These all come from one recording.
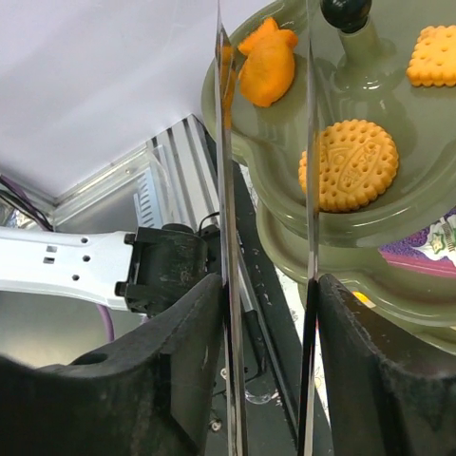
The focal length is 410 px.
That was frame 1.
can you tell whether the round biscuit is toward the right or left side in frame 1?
Right
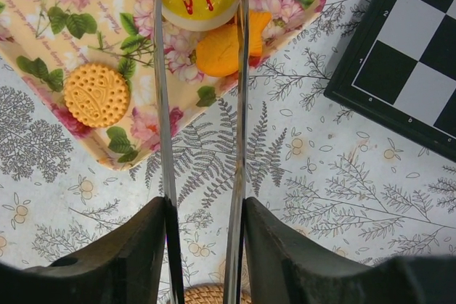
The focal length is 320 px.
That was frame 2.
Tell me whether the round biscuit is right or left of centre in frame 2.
Left
